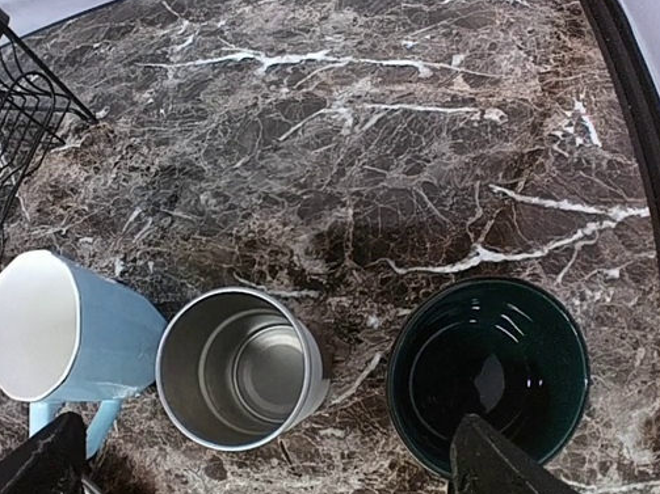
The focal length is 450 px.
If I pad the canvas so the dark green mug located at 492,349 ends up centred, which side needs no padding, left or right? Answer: left
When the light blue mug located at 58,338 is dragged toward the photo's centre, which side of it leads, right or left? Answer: right
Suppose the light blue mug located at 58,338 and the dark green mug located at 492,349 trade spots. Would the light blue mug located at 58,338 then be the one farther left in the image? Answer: no
